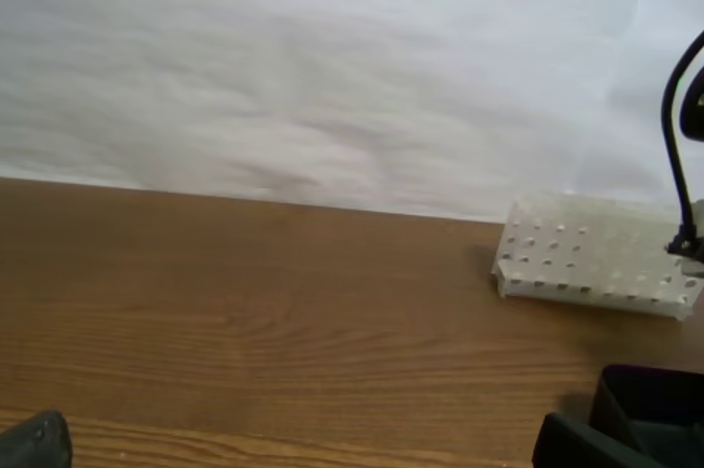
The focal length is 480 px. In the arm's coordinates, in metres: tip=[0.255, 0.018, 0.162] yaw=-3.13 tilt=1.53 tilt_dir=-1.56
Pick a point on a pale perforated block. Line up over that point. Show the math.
Pale perforated block: at (597, 253)
Spot straight below the gripper: below the image
Gap right in the image ≈ 0.264 m
Gap up in the image ≈ 0.343 m
Image right, in the arm's axes = (cos(yaw), sin(yaw)) = (cos(-3.13), sin(-3.13)) = (-1.000, -0.012)
Image up, in the arm's axes = (-sin(yaw), cos(yaw)) = (0.012, -1.000)
Move = gap right × image right + gap up × image up = 0.264 × (-1.000, -0.012) + 0.343 × (0.012, -1.000) = (-0.260, -0.346) m
Target = tip + move = (0.255, 0.018) + (-0.260, -0.346) = (-0.005, -0.328) m
Length of the move = √((-0.260)² + (-0.346)²) = 0.433 m
Lined up before moving (within 0.02 m)? 0.433 ≥ 0.02, so no
